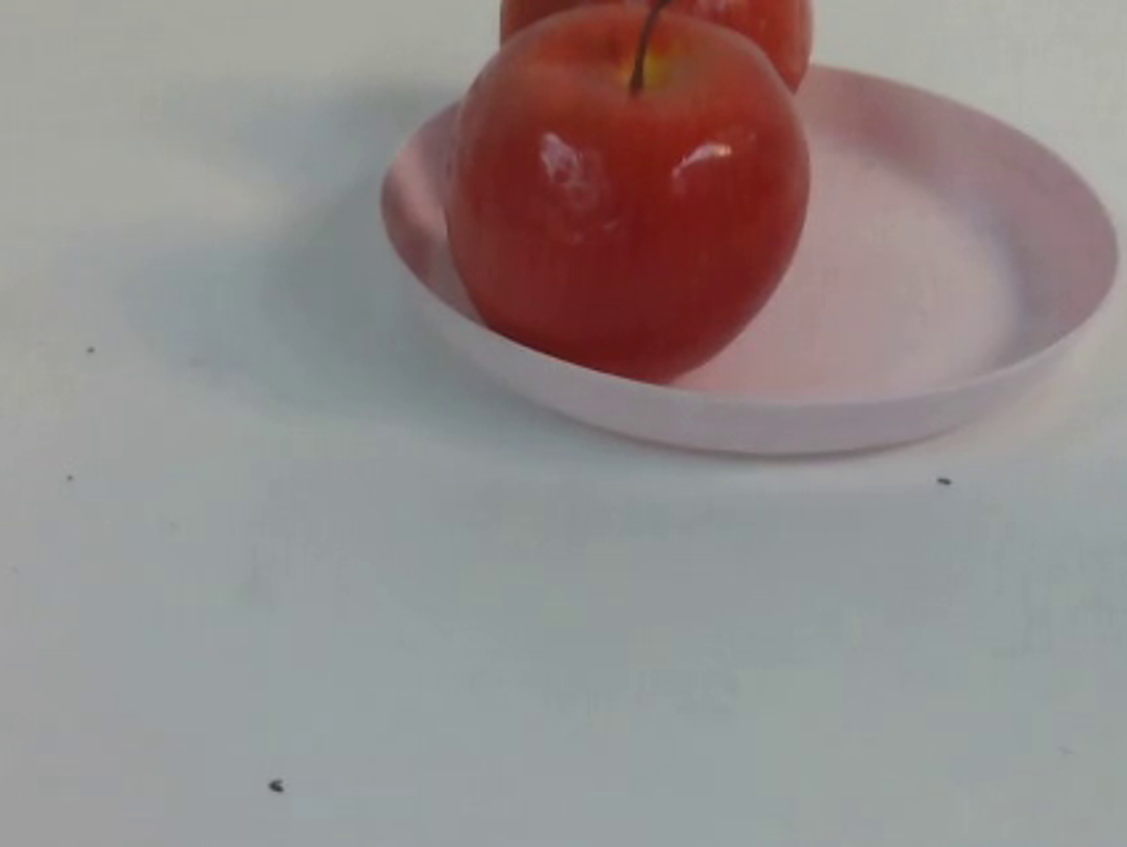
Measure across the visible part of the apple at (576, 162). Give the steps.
Real size ≈ 7.8 cm
Opposite edges: (455, 122), (796, 236)
Apparent size = sqrt((796 - 455)^2 + (236 - 122)^2) = 360 px
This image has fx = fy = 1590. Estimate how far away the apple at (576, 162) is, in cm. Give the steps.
Depth = focal length * real size / apparent size = 1590 * 7.8 / 360 = 34.5 cm
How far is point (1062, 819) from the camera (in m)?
0.281
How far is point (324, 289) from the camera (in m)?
0.417
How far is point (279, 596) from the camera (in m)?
0.326
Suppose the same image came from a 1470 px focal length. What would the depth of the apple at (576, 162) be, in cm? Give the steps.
Depth = focal length * real size / apparent size = 1470 * 7.8 / 360 = 31.9 cm
